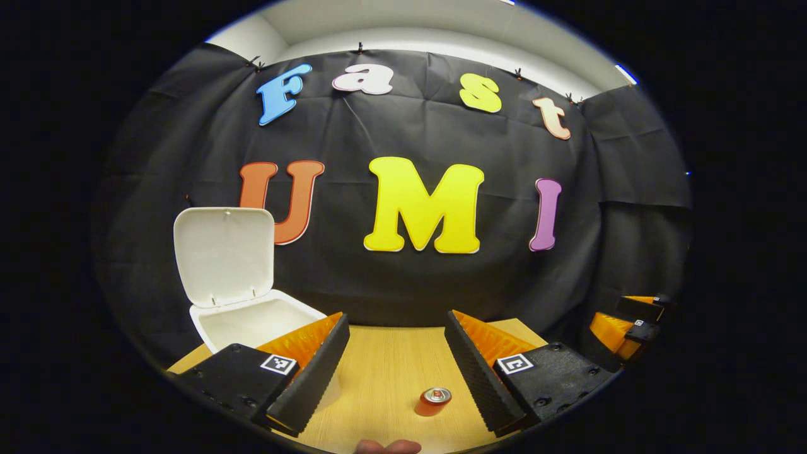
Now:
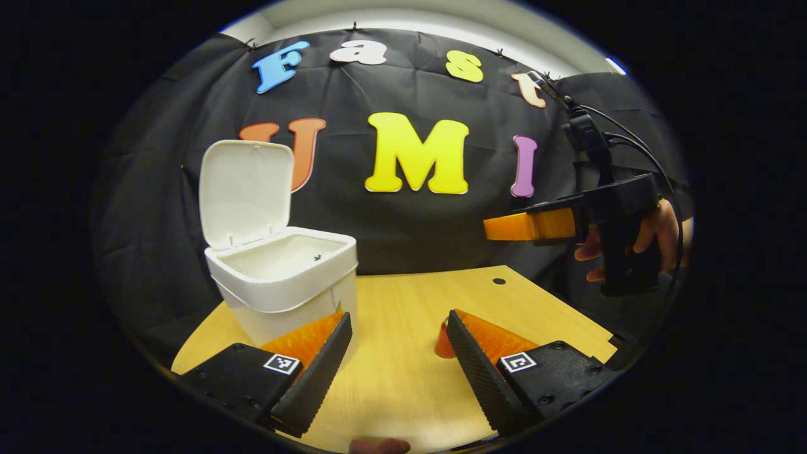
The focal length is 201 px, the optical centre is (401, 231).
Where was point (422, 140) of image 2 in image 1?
[429, 190]
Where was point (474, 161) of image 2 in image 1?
[489, 213]
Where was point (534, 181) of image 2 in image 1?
[555, 231]
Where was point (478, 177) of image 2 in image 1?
[493, 232]
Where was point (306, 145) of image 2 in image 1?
[304, 193]
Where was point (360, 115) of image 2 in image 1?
[362, 159]
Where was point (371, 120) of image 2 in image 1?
[372, 166]
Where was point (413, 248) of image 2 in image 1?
[414, 307]
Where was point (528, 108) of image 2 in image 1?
[551, 141]
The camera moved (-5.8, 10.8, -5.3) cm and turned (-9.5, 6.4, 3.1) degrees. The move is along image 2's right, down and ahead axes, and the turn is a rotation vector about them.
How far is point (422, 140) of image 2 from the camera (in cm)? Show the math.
Same point in image 1: (429, 190)
Lens distortion: too large to triangulate
Depth ≈ 60.3 cm
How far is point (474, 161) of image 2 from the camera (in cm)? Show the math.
Same point in image 1: (489, 213)
Lens distortion: too large to triangulate
Depth ≈ 65.5 cm
